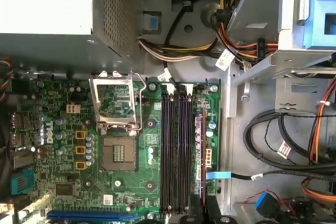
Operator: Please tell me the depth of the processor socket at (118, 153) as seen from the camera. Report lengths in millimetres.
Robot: 283 mm from the camera.
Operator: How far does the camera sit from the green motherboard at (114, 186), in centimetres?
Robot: Somewhere near 28.7 cm.
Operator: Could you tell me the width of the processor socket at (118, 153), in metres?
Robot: About 0.040 m.
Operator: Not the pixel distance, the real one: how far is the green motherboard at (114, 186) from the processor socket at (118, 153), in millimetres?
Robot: That's roughly 42 mm.
